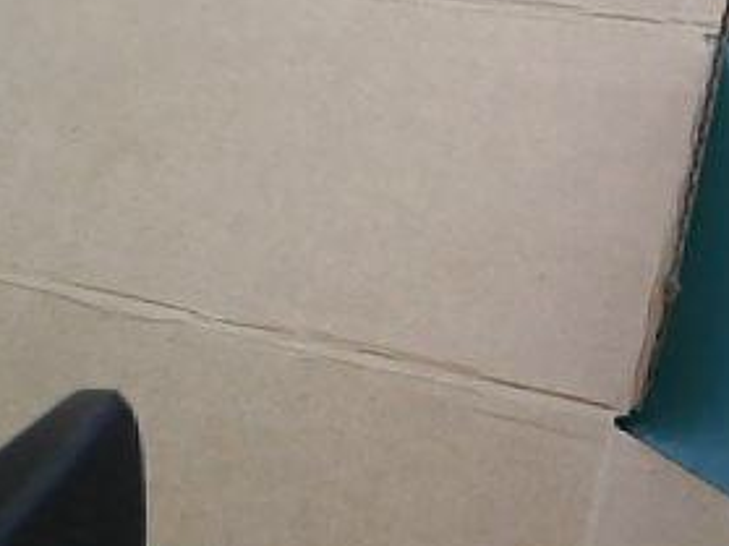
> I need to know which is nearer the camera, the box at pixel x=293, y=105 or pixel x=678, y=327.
pixel x=678, y=327
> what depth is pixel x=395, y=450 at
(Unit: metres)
0.307
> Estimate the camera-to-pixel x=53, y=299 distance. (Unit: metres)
0.354
